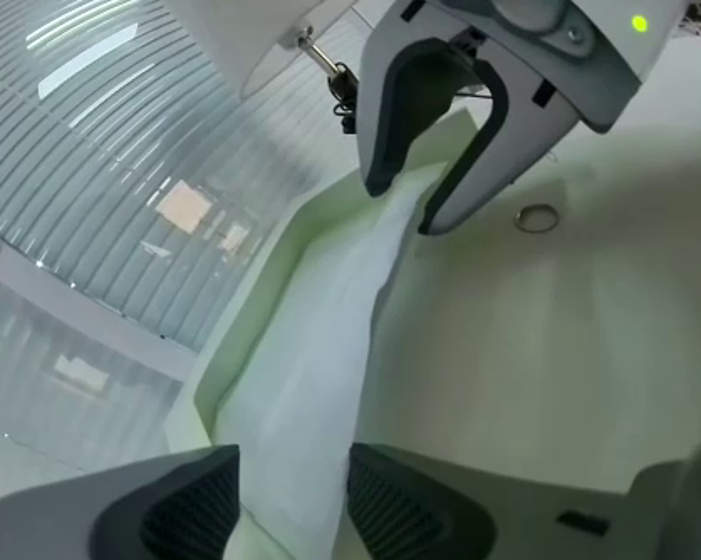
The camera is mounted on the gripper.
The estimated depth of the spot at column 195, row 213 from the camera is 10.4 inches.
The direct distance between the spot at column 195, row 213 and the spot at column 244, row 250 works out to 3.0 inches.
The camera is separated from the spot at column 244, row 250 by 12.1 inches.
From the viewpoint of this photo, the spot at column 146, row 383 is 7.8 inches away.
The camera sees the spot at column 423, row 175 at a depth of 8.3 inches.
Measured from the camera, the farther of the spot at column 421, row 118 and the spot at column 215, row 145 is the spot at column 215, row 145.
